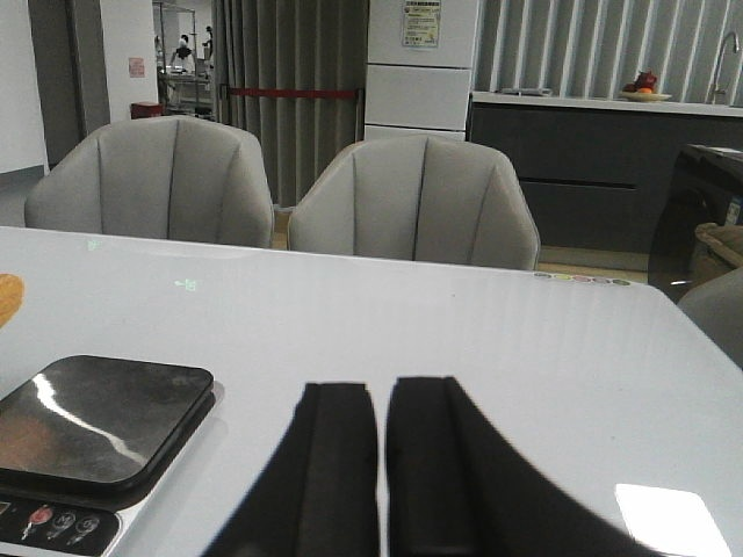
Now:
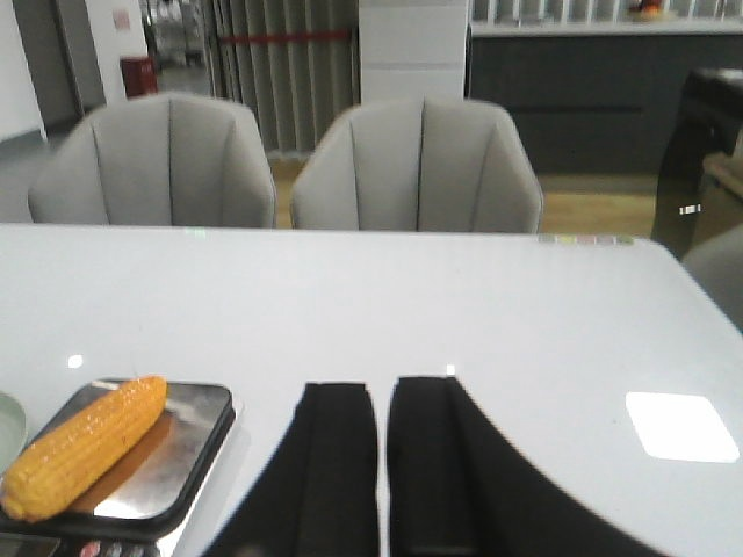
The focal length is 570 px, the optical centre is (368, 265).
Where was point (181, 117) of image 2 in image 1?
[187, 137]
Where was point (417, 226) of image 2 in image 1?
[413, 259]
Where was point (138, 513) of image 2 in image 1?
[99, 479]
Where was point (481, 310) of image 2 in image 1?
[476, 330]
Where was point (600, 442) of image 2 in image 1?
[598, 457]
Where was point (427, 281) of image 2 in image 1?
[422, 301]
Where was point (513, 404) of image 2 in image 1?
[507, 416]
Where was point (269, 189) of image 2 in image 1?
[268, 216]
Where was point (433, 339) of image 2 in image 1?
[426, 352]
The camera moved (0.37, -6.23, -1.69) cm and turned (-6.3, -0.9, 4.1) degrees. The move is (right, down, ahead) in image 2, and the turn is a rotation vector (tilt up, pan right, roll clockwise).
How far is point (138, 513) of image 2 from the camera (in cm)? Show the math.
Same point in image 1: (99, 479)
Lens distortion: small
With the camera's turn undone = (99, 479) rotated by (6.3, 0.9, -4.1) degrees = (132, 426)
Parallax in y = 426 - 513 = -87 px
Pixels from centre = 426 - 265 = 161 px
Depth = (focal length * move down - pixels from centre * move ahead) / parallax = (570 * (-6.23) - 161 * (-1.69)) / (-87) = (-3551.1 - (-272.09)) / (-87) = -3279.01 / (-87) = 37.7 cm
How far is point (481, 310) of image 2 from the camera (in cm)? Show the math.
Same point in image 1: (476, 330)
Lens distortion: small
With the camera's turn undone = (476, 330) rotated by (6.3, 0.9, -4.1) degrees = (487, 259)
Parallax in y = 259 - 310 = -51 px
Pixels from centre = 259 - 265 = -6 px
Depth = (focal length * move down - pixels from centre * move ahead) / parallax = (570 * (-6.23) - (-6) * (-1.69)) / (-51) = (-3551.1 - 10.14) / (-51) = -3561.24 / (-51) = 69.8 cm
